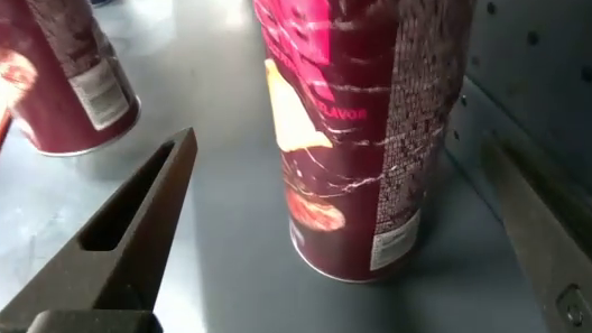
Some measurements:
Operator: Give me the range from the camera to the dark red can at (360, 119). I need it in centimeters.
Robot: 9.8 cm
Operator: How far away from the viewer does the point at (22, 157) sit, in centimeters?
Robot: 27.2 cm
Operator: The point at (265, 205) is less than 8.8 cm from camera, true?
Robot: No
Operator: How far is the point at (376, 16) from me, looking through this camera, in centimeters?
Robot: 7.5 cm
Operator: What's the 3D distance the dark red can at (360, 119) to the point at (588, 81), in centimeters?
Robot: 7.8 cm
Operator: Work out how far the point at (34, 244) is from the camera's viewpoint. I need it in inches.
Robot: 8.7 in
